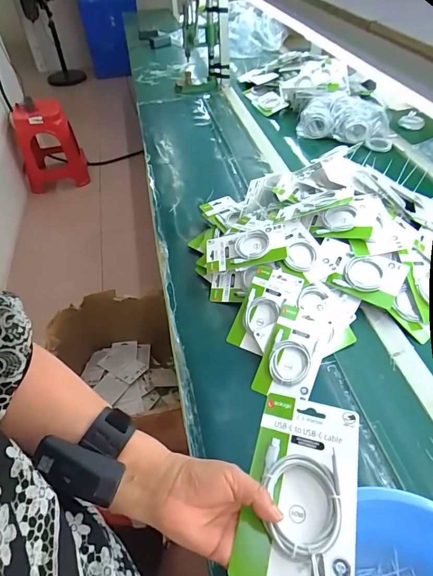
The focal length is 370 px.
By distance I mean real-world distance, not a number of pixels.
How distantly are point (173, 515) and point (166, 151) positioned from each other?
4.307ft

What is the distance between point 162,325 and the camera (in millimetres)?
1469

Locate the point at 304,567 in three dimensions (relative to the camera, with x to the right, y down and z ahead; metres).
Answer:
(0.075, 0.237, 0.317)

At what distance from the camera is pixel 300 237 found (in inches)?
33.61

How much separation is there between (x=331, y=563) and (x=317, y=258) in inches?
23.33

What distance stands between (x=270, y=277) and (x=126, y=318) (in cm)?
79.9

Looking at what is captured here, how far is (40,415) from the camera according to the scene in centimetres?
31.6

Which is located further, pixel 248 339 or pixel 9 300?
pixel 248 339

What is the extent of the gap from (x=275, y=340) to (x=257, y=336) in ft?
0.132

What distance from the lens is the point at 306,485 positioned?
14.26 inches

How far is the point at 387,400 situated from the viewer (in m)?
0.662

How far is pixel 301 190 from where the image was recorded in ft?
3.297

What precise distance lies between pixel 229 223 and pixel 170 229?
167mm

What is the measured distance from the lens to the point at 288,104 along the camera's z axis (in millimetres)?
1681

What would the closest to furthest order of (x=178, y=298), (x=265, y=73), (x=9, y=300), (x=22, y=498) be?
(x=22, y=498) < (x=9, y=300) < (x=178, y=298) < (x=265, y=73)

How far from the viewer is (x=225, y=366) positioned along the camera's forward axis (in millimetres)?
726

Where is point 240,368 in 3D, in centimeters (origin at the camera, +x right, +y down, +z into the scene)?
(4.7, 15.5, 71.7)

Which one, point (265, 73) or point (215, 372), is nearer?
point (215, 372)

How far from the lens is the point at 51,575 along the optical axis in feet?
0.752

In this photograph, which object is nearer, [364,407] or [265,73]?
[364,407]

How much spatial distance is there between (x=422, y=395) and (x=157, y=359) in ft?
3.503

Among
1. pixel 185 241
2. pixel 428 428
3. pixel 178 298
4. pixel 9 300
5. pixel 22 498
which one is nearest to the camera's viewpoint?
pixel 22 498

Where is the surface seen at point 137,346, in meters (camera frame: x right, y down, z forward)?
(-0.327, 0.243, 1.546)
